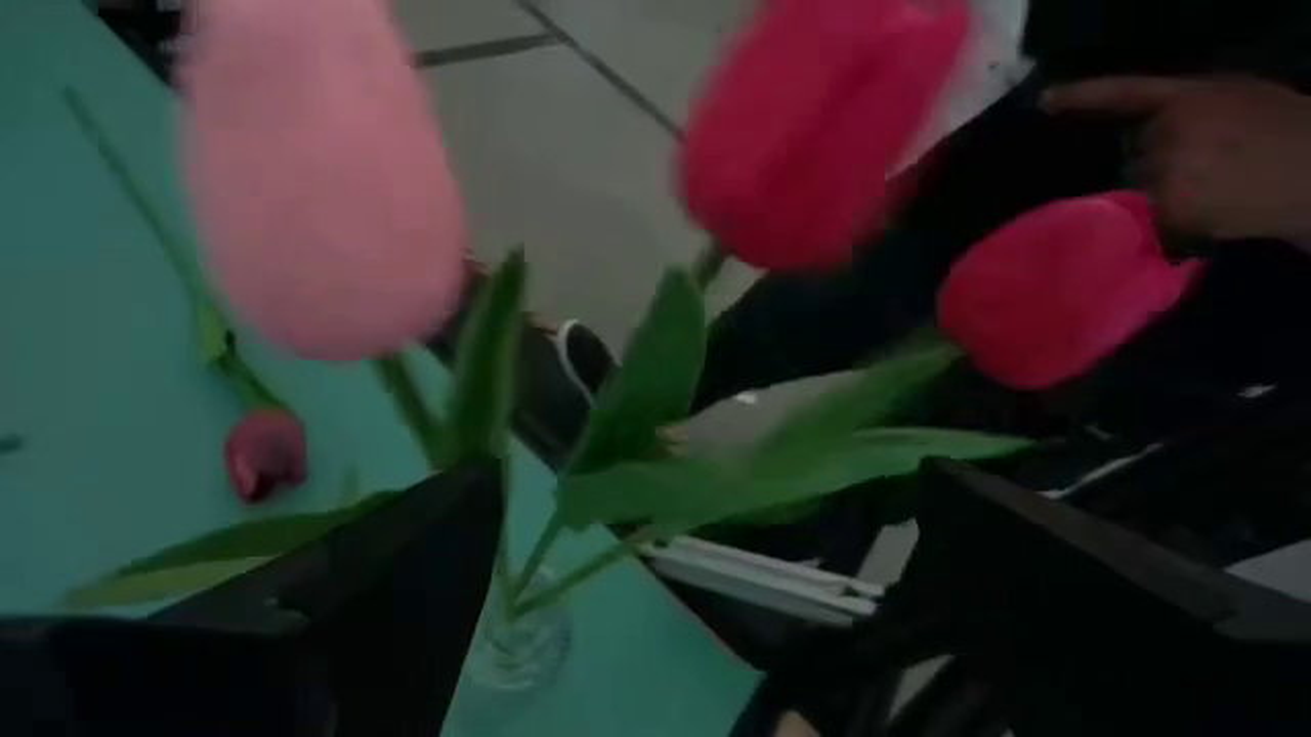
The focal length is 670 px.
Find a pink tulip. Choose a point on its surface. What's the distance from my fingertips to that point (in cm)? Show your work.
Where the fingertips would meet: at (721, 490), depth ≈ 11.0 cm
Pink tulip: at (267, 439), depth ≈ 32.8 cm
Forward = object depth - fingertip depth = 32.8 - 11.0 = 21.8 cm
Right of the fingertips ≈ -20.6 cm
Down from the fingertips ≈ 1.3 cm
Straight-line distance = sqrt(forward^2 + right^2 + down^2) = sqrt(21.8^2 + (-20.6)^2 + 1.3^2) = 30.0 cm
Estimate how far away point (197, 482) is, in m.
0.334
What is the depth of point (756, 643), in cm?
37.1
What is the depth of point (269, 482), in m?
0.329
